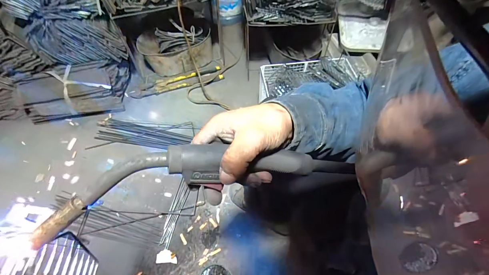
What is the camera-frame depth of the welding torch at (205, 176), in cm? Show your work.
Edges: (31, 241), (352, 164)
True span across the line of sight ~ 33.3 cm
Span in the image = sqrt((352 - 31)**2 + (241 - 164)**2) = 330 px
Focal length ~ 240 px
Depth = focal length * true span / span in the image = 240 * 33.3 / 330 = 24.2 cm
